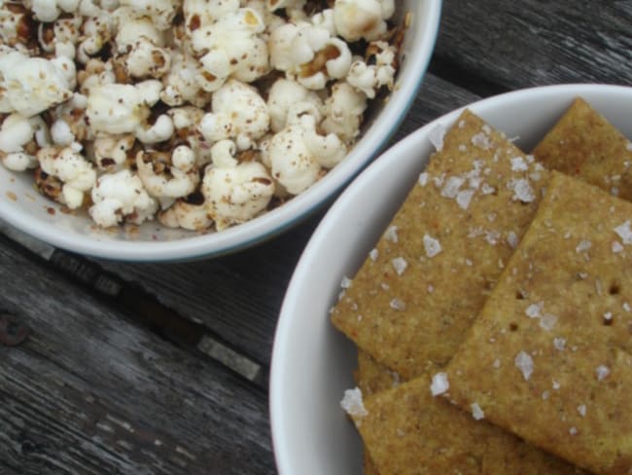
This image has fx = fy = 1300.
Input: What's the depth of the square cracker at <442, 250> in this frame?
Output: 37.1 cm
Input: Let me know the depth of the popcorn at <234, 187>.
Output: 39.1 cm
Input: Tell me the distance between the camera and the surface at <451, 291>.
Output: 36.9 cm
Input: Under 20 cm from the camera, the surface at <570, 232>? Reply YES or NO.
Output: NO
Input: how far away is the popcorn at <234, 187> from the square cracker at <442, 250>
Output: 6.7 cm
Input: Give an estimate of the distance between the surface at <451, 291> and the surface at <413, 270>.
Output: 1.3 cm
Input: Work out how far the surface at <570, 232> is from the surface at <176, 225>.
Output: 12.4 cm
